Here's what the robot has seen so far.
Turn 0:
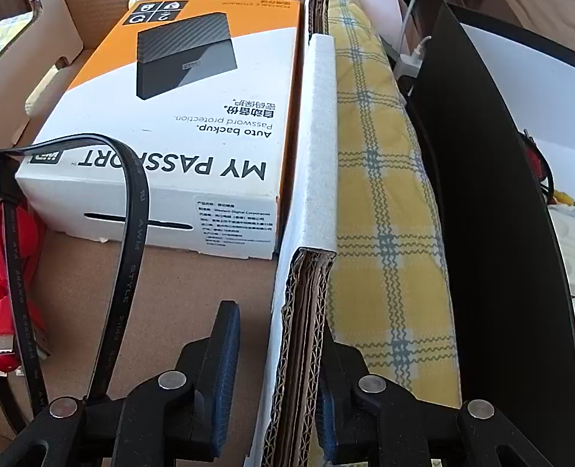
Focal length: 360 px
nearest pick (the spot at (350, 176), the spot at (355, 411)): The spot at (355, 411)
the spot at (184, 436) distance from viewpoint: 6.5 cm
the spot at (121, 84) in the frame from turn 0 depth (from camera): 13.0 cm
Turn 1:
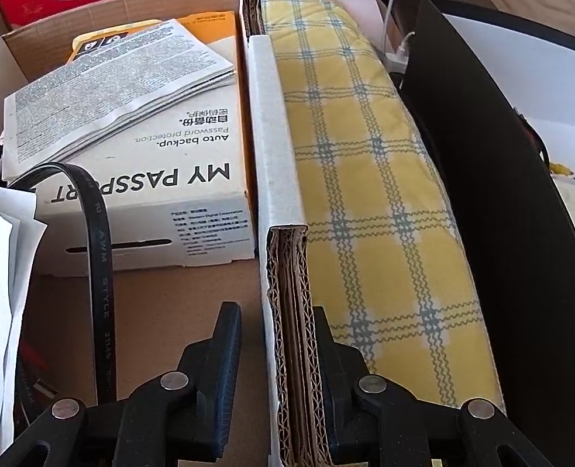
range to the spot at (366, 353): 13.0 cm
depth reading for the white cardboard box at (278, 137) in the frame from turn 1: 10.5 cm
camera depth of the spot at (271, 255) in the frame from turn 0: 13.8 cm
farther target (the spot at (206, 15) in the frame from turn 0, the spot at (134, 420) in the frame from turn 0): The spot at (206, 15) in the frame from turn 0
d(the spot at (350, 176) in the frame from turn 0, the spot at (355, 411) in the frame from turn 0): 11.9 cm
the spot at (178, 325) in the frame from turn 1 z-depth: 13.3 cm
